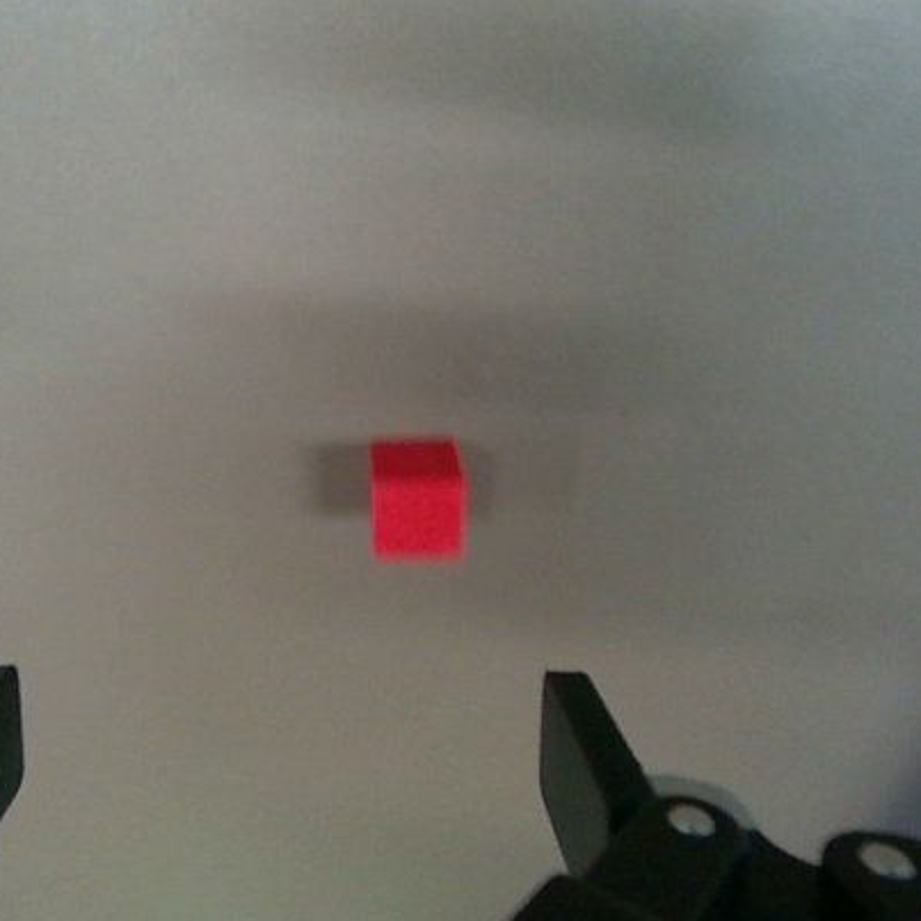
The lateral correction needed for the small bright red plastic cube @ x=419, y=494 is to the right.
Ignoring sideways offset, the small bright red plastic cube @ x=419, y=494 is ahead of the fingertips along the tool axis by 16.6 cm.
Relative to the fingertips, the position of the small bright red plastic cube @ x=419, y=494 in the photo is higher.
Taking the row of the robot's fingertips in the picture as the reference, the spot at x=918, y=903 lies below it.
